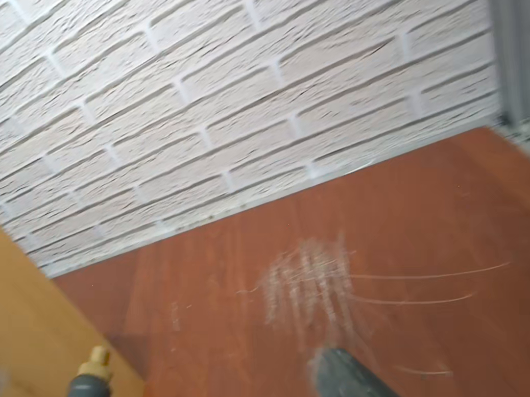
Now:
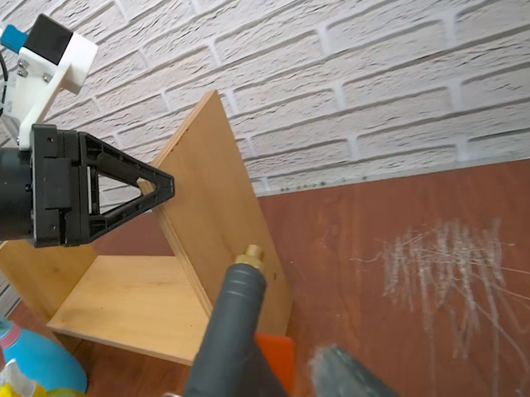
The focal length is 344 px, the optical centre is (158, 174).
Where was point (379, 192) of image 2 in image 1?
[254, 219]
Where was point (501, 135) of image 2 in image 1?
[335, 153]
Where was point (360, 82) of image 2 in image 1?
[220, 124]
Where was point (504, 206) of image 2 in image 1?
[344, 217]
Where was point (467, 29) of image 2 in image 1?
[289, 72]
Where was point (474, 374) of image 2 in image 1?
hidden
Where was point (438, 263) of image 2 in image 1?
[304, 281]
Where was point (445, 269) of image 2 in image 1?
[309, 286]
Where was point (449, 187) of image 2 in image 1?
[305, 205]
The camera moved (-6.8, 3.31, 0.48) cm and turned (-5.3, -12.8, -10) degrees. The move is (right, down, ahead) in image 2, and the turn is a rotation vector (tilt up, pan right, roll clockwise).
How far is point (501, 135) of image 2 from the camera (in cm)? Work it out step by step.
Same point in image 1: (335, 153)
Lens distortion: small
With the camera's turn undone = (335, 153) rotated by (5.3, 12.8, 10) degrees = (452, 159)
Parallax in x = 452 - 501 = -49 px
Pixels from centre = 452 - 158 = 294 px
Depth = (focal length × move right - pixels from centre × move ahead) / parallax = (344 × (-6.8) - 294 × 0.48) / (-49) = (-2339.2 - 141.12) / (-49) = -2480.32 / (-49) = 50.6 cm
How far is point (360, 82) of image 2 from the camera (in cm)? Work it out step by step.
Same point in image 1: (220, 124)
Lens distortion: small, but non-square pixels can throw off triangulation
Estimated depth ≈ 55.3 cm
